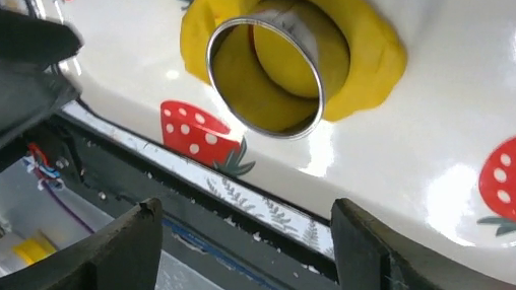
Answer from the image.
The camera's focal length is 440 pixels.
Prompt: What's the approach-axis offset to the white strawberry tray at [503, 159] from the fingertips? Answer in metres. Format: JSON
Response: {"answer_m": 0.037}

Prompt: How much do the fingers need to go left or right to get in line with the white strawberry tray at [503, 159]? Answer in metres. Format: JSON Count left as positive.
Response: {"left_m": -0.111}

